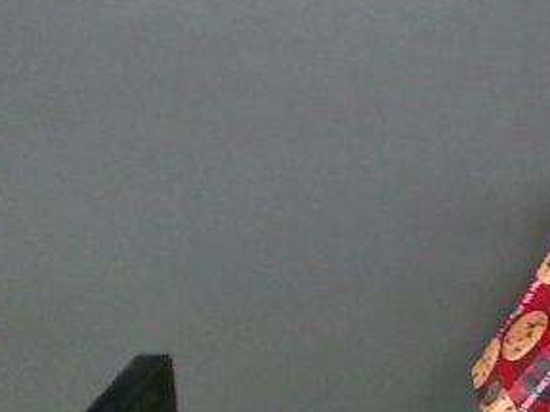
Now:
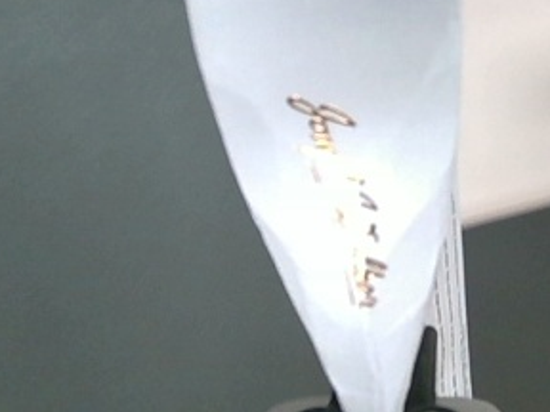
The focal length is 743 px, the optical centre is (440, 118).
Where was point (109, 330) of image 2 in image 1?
[488, 29]
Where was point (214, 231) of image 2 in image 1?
out of view
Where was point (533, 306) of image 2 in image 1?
out of view
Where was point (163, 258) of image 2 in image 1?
out of view
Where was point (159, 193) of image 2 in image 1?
out of view
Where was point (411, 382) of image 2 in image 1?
on the gripper
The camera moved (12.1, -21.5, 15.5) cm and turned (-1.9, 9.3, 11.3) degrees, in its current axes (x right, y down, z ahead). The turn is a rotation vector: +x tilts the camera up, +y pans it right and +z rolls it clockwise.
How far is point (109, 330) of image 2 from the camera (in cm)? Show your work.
Match in image 1: (488, 29)
Lens distortion: small
Without the rotation = (488, 29) rotated by (1.9, -9.3, -11.3) degrees = (347, 8)
Parallax in y = 8 - 330 = -322 px
Pixels from centre = 8 - 118 = -110 px
Depth = (focal length * move down - pixels from centre * move ahead) / parallax = (743 * (-21.5) - (-110) * 15.5) / (-322) = (-15974.5 - (-1705)) / (-322) = -14269.5 / (-322) = 44.3 cm
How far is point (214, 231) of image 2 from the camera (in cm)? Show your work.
Match in image 1: out of view, so can't triangulate
Estimated depth ≈ 43.8 cm
